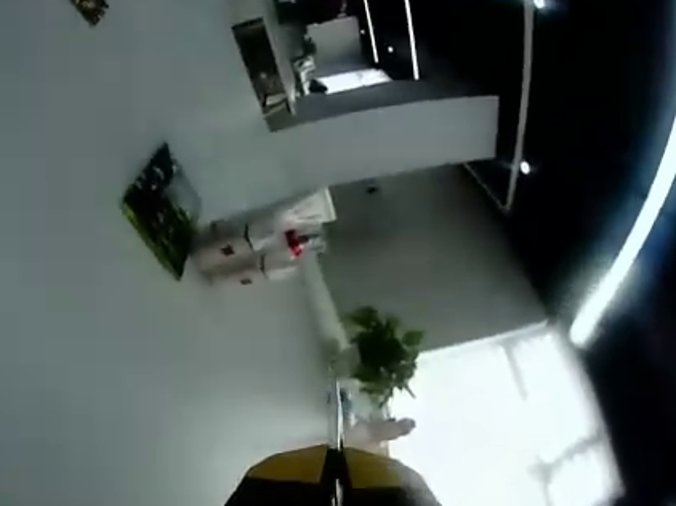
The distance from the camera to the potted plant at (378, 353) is 3.8 feet.
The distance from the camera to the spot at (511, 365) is 7.7 feet.
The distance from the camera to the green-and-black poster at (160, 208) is 1.1 feet.
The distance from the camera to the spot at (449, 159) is 9.8 feet.
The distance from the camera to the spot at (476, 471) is 6.2 feet.
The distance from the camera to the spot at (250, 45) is 9.3 feet.
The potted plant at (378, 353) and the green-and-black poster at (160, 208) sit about 3.2 feet from each other.
